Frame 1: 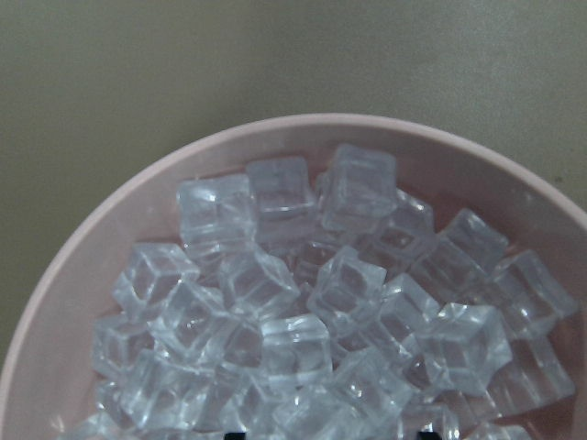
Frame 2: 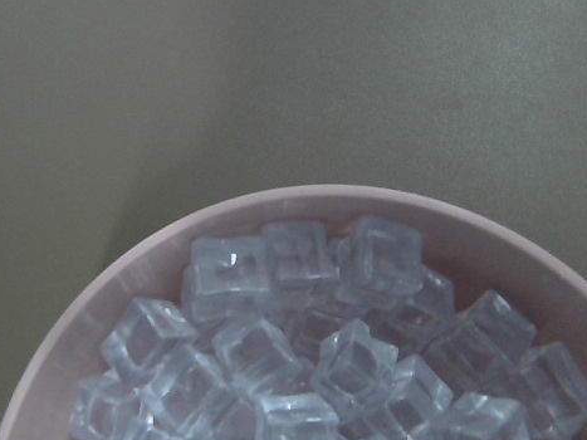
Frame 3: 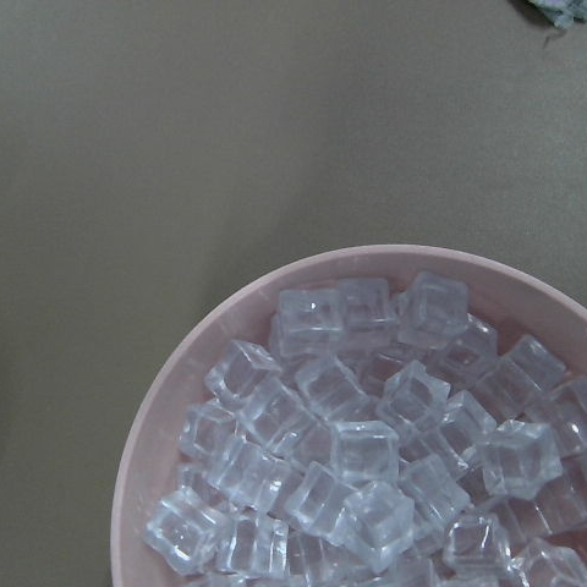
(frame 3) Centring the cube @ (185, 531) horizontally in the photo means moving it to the right.
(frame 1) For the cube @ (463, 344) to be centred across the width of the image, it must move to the left.
